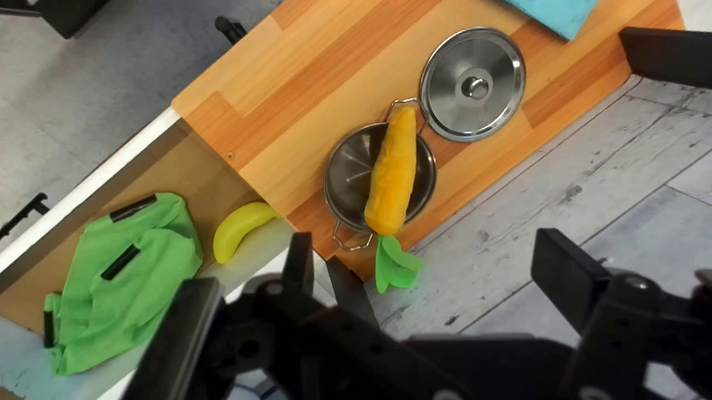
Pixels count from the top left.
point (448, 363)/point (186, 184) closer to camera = Point (448, 363).
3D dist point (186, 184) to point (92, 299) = 171 millimeters.
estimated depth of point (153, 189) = 421 millimeters.
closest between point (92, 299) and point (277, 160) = Point (277, 160).
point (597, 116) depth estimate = 368 millimeters.
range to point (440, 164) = 378 millimeters.
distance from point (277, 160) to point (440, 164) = 149 millimeters.
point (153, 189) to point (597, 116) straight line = 434 millimeters.
